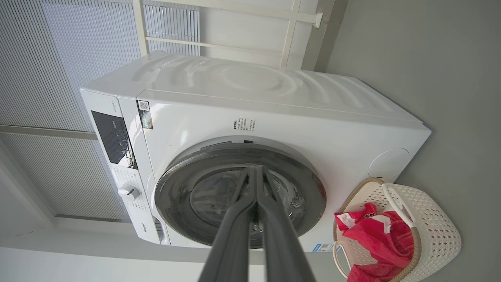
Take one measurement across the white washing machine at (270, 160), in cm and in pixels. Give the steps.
Actual size ≈ 82.1 cm
Edges: (100, 141), (397, 175)
Apparent size = √((397 - 100)² + (175 - 141)²) = 299 px
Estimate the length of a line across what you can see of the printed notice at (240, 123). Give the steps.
Actual size ≈ 5.0 cm
Edges: (233, 123), (255, 125)
Apparent size = √((255 - 233)² + (125 - 123)²) = 22 px
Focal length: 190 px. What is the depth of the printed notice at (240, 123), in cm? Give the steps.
Distance = focal length × actual size / apparent size = 190 × 5.0 / 22 = 43.2 cm
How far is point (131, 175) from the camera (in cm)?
55.5
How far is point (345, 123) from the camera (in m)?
0.443
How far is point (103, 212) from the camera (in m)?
2.016
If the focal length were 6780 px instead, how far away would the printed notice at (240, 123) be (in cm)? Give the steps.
Distance = focal length × actual size / apparent size = 6780 × 5.0 / 22 = 1540.9 cm
